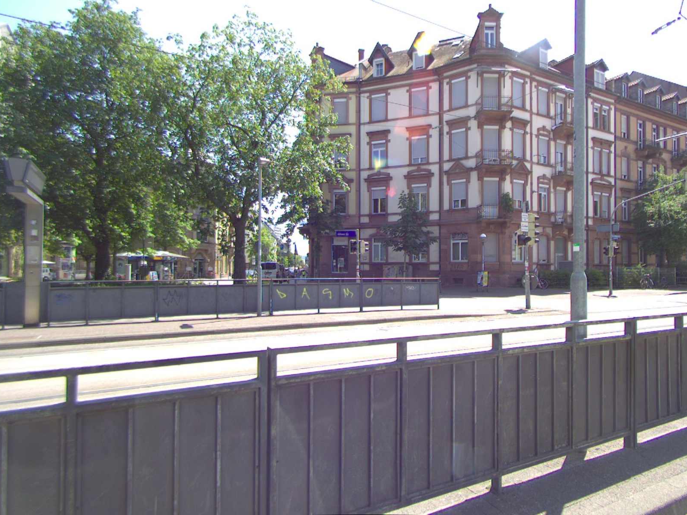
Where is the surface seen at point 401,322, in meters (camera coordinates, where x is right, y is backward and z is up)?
(1.51, -10.85, -1.63)

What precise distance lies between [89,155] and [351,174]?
1975 centimetres

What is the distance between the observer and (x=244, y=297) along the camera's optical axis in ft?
37.9

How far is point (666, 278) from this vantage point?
3126 cm

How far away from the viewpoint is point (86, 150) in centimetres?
1825

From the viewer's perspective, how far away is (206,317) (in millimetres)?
10802

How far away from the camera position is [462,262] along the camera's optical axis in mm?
30142

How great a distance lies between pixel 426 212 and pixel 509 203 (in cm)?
614

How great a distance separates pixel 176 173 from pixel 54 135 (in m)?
5.72

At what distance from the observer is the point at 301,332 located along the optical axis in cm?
947

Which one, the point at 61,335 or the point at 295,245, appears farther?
the point at 295,245

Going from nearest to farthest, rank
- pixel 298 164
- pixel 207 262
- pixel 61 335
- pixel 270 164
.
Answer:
pixel 61 335 → pixel 298 164 → pixel 270 164 → pixel 207 262

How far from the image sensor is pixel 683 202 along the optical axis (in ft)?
103

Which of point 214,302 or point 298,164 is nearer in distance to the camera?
point 214,302

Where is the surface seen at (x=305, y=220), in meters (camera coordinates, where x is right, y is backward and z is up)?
(-2.99, -34.54, 2.90)

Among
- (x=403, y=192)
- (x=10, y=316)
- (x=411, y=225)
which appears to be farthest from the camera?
(x=403, y=192)

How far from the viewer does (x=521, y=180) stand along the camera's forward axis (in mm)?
30592

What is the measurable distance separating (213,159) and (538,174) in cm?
2411

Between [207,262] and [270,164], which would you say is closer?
[270,164]

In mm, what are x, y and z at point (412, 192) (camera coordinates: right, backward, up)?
(4697, -28422, 4209)

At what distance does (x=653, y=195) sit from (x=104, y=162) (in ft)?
122

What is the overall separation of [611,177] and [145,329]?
39.2 meters

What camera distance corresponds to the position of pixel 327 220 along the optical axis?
30658 mm
